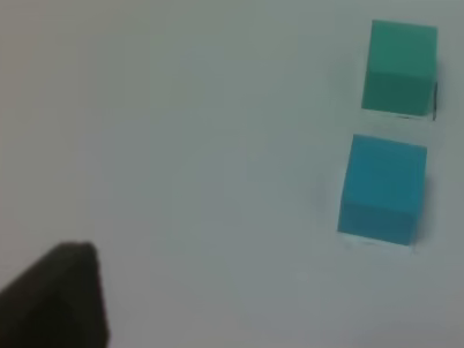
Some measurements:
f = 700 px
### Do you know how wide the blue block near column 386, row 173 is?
40 millimetres

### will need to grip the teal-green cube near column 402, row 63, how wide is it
39 millimetres

